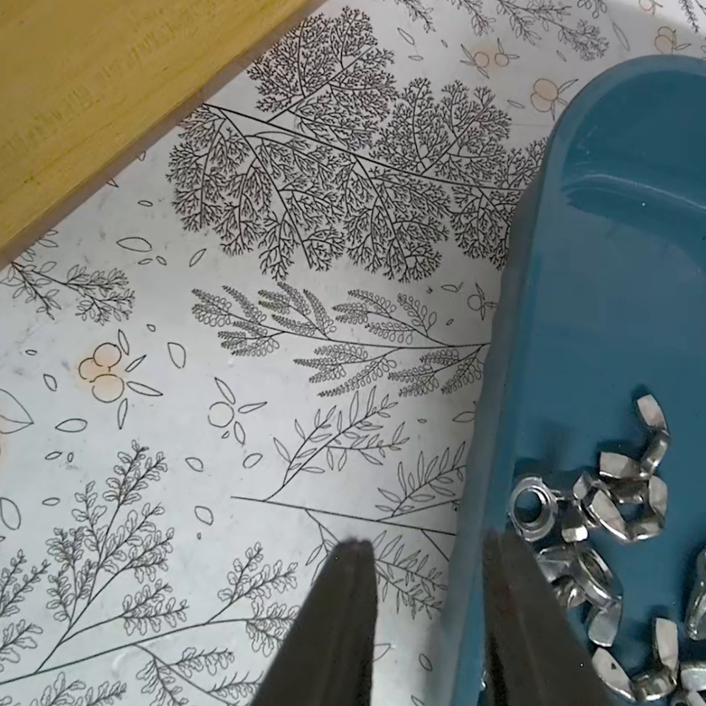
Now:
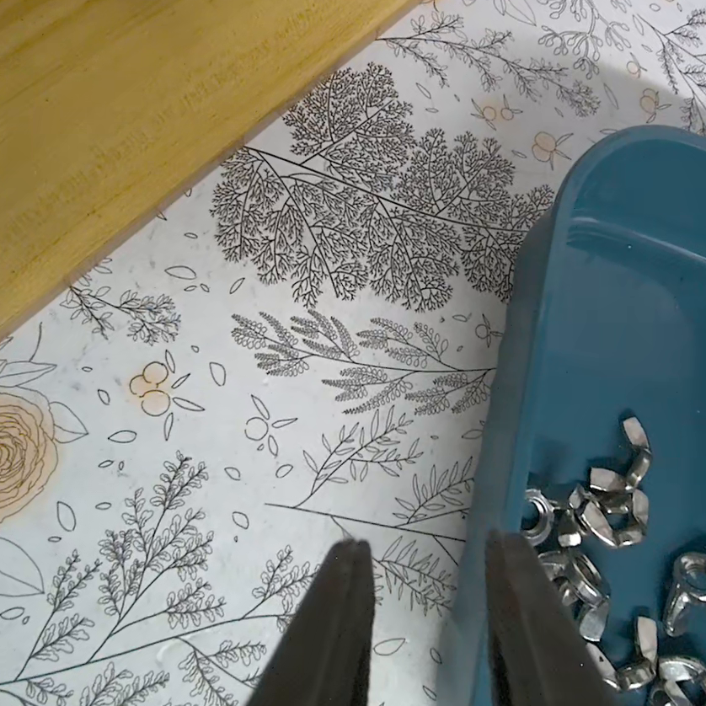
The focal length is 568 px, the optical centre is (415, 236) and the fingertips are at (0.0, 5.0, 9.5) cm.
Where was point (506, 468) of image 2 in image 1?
[492, 454]
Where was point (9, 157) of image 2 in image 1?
out of view
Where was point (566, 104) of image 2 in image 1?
[569, 47]
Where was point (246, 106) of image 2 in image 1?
[202, 58]
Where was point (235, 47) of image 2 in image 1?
out of view
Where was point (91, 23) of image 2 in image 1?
out of view
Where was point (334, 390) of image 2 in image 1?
[307, 370]
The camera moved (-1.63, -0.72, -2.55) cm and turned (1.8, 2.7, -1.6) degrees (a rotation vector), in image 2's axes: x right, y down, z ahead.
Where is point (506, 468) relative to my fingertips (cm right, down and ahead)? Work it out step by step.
Match in image 1: (492, 454)
Lens distortion: small
Corrected for the turn = (492, 454) rotated by (-1.8, -2.7, 1.6) degrees = (459, 475)
Disparity in x = 459 - 506 = -47 px
Pixels from centre = 459 - 415 = 44 px
Depth = (focal length · move right - pixels from centre · move ahead) / disparity = (568 · (-1.63) - 44 · (-2.55)) / (-47) = (-925.84 - (-112.2)) / (-47) = -813.64 / (-47) = 17.3 cm
Right of the camera ≈ 2.8 cm
Down from the camera ≈ 6.6 cm
Offset = (right, down, depth) - fingertips = (2.8, 6.6, 17.3) - (0.0, 5.0, 9.5) = (2.8, 1.6, 7.8) cm
Between the fingers? no
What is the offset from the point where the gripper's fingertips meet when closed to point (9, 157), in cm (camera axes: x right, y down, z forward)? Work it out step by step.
Match in image 1: out of view, so can't triangulate
Depth ≈ 19.9 cm
Right of the camera ≈ -14.3 cm
Down from the camera ≈ -2.6 cm
Offset = (right, down, depth) - fingertips = (-14.3, -2.6, 19.9) - (0.0, 5.0, 9.5) = (-14.3, -7.6, 10.4) cm
Between the fingers? no
